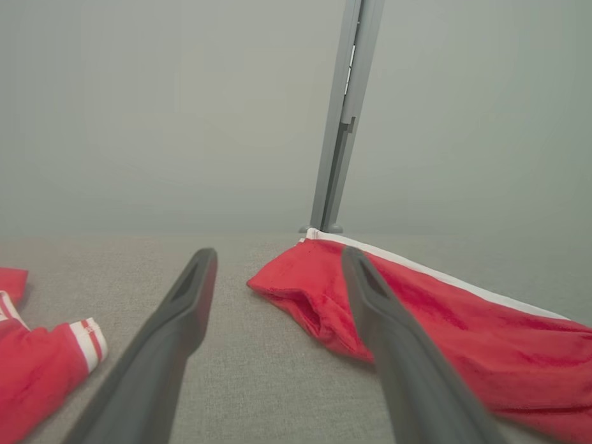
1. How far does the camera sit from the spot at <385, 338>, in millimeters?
71 millimeters
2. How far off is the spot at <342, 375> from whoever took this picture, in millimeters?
223 millimeters
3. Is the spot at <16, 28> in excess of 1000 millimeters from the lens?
No
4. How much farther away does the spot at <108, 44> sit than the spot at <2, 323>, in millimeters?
332 millimeters
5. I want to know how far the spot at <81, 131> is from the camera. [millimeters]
577 millimeters
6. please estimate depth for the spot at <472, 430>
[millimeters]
51 millimeters
